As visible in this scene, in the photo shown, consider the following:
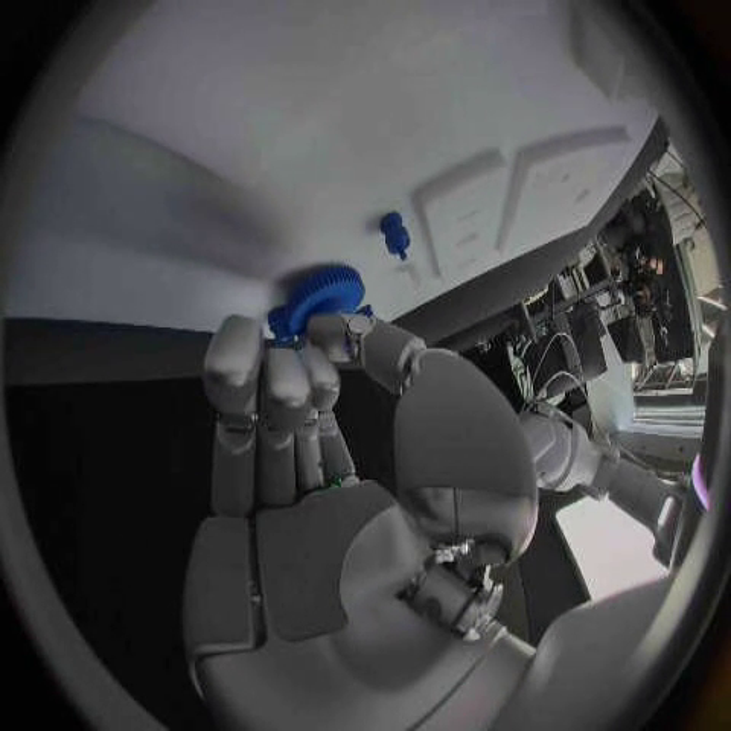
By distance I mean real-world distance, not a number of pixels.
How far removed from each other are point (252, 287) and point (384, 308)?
0.492 ft

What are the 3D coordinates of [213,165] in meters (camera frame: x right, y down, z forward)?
(-0.050, -0.055, 0.047)

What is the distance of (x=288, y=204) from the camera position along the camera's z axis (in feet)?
0.251

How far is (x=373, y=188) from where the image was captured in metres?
0.083

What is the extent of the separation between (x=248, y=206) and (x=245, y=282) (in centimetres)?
4.8

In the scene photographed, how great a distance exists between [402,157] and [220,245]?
9.0 cm

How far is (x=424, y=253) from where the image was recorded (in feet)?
0.483

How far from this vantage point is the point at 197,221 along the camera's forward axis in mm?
61

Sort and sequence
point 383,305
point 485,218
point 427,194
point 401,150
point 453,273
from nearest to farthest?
point 401,150 < point 427,194 < point 485,218 < point 453,273 < point 383,305

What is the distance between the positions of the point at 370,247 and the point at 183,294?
0.118 m

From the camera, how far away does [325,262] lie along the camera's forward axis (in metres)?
0.123

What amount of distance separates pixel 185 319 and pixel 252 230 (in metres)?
0.079

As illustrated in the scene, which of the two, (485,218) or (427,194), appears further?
(485,218)

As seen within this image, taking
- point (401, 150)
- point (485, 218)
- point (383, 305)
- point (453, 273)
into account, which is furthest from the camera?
point (383, 305)

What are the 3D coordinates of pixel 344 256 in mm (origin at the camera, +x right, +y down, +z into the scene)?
(-9, -56, 124)

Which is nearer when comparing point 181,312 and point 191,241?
point 191,241

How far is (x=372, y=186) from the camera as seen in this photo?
3.22 inches

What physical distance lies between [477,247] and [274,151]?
0.160m

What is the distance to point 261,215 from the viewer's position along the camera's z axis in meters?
0.075

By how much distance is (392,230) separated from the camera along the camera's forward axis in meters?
0.101

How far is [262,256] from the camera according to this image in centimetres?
9.8

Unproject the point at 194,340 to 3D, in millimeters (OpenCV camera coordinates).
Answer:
(-142, -17, 142)
